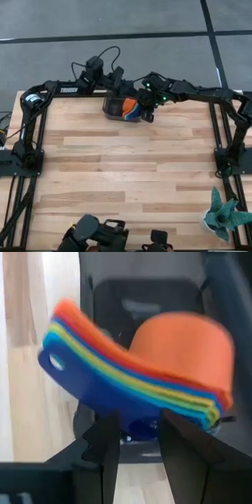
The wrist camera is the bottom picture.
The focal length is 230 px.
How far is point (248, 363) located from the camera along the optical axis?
22.2cm

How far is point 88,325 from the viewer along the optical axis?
129 millimetres

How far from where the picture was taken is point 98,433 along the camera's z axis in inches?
3.03

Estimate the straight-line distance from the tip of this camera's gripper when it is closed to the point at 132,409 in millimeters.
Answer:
37

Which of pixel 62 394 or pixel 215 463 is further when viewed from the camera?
pixel 62 394

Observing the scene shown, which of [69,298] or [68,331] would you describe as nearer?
[68,331]

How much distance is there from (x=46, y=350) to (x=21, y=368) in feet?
0.339

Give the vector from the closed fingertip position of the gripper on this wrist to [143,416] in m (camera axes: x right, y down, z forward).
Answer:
(0.004, 0.005, 0.039)

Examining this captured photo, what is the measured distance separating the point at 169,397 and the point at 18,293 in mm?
203

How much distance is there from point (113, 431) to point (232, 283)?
21.2 cm

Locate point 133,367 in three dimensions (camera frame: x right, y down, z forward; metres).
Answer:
(0.004, -0.006, 0.136)

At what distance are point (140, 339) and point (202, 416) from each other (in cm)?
6.8

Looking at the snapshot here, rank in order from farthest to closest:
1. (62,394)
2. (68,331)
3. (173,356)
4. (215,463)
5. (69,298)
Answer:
(69,298)
(62,394)
(173,356)
(68,331)
(215,463)

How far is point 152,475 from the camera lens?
0.204 m

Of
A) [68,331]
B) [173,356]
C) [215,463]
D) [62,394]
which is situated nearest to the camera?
[215,463]

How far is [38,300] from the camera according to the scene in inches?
9.52

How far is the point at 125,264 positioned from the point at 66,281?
0.069 m

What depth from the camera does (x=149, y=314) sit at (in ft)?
0.806

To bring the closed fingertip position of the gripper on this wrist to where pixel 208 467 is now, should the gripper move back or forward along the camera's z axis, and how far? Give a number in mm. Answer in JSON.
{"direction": "back", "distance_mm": 50}

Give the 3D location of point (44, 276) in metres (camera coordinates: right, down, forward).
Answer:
(-0.091, -0.113, 0.250)

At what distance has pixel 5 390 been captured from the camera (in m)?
0.213

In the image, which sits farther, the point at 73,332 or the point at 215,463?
the point at 73,332

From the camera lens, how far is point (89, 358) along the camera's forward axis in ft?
0.434

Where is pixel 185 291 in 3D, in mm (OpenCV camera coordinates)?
(66, -96, 256)

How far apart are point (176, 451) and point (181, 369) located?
7.4 centimetres

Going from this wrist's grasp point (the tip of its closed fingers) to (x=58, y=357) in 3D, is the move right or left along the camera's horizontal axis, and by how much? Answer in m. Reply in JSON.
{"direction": "left", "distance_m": 0.047}

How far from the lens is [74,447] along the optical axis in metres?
0.068
